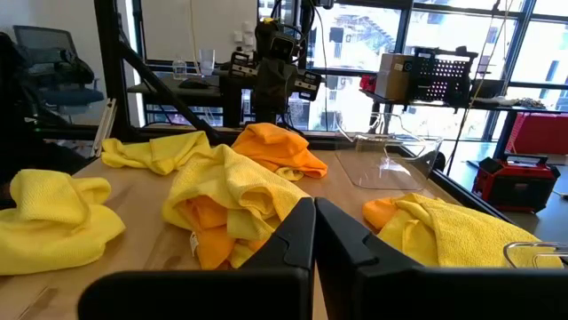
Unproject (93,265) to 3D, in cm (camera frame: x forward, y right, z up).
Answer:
(32.6, -22.3, -11.9)

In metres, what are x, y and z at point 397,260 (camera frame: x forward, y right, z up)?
(0.061, 0.023, -0.021)

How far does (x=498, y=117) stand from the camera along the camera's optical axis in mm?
3667

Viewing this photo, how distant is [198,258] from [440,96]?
215.8cm

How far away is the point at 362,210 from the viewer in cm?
46.8

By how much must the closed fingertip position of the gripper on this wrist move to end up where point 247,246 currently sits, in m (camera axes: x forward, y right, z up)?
(0.220, -0.058, -0.079)

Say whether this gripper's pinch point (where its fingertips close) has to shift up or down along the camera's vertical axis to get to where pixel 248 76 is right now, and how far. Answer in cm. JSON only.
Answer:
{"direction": "up", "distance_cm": 18.1}

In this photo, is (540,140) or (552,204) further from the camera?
(540,140)

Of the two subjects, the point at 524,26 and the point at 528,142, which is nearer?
the point at 528,142

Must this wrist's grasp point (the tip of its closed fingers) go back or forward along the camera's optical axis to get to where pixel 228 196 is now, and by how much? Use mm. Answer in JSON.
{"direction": "forward", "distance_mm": 215}

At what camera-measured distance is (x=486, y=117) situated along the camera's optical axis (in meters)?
3.675

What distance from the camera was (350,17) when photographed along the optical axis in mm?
3389

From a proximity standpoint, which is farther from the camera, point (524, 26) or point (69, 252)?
point (524, 26)

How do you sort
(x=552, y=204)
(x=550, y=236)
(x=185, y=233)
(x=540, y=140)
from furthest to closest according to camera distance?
(x=540, y=140)
(x=552, y=204)
(x=550, y=236)
(x=185, y=233)

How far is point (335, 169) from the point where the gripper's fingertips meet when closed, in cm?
55.7

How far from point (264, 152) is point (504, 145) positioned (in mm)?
3474

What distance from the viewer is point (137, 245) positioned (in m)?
0.363

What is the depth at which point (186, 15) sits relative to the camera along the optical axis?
282.4cm

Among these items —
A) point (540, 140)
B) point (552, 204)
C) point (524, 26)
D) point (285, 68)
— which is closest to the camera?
point (285, 68)

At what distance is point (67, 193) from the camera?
1.108 feet

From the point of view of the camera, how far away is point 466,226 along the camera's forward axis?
341mm

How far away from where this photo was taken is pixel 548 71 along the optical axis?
3.692 meters

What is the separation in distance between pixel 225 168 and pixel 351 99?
329.9 centimetres

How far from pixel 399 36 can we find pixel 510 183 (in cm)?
213.0

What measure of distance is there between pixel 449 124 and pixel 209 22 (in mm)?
2626

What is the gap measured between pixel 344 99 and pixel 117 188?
10.617ft

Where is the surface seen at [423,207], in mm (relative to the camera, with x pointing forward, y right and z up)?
(391, 183, -63)
